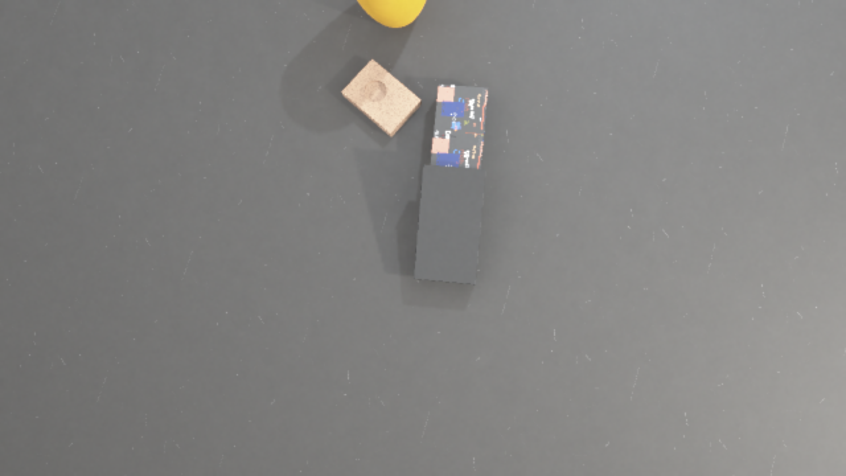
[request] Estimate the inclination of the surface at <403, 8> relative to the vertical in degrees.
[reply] 5 degrees
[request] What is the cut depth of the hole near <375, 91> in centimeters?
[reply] 0.5 cm
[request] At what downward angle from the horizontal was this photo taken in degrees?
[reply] 80 degrees
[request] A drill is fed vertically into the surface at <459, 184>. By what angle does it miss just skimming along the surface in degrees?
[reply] 76 degrees
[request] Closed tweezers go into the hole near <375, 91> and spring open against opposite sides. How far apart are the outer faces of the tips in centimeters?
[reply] 2.5 cm
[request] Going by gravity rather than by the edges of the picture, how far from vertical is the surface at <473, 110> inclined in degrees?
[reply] 90 degrees
